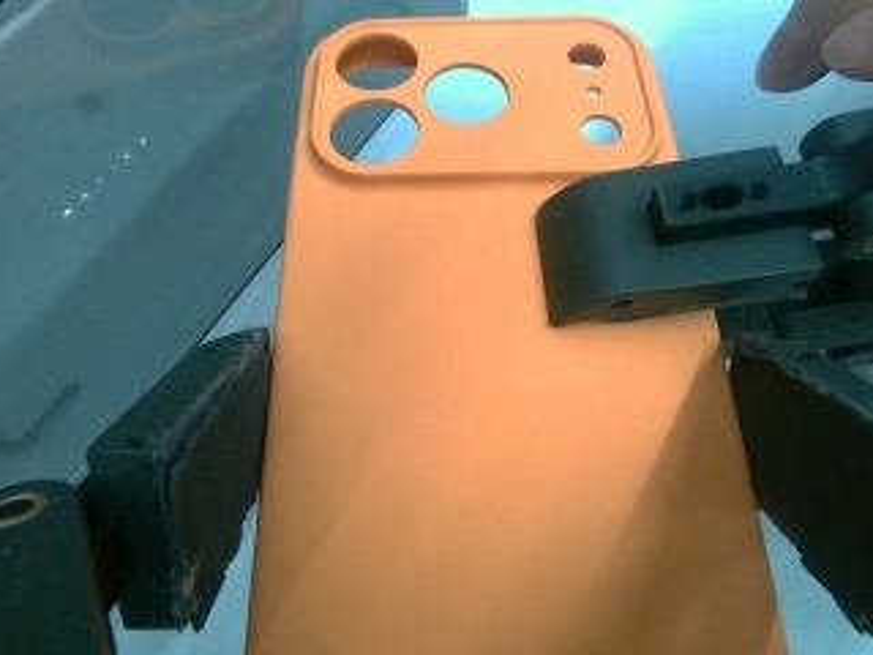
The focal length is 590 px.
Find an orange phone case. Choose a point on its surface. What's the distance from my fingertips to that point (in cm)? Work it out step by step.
Where the fingertips would meet: pixel (497, 367), depth ≈ 11.4 cm
Orange phone case: pixel (508, 511), depth ≈ 7.8 cm
Ahead = object depth - fingertip depth = 7.8 - 11.4 = -3.6 cm
Right of the fingertips ≈ -0.1 cm
Down from the fingertips ≈ 1.7 cm
Straight-line distance = √(ahead² + right² + down²) = √((-3.6)² + (-0.1)² + 1.7²) = 4.0 cm
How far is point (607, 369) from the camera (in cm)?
8.6
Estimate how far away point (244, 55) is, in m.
0.20
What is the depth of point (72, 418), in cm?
15.1
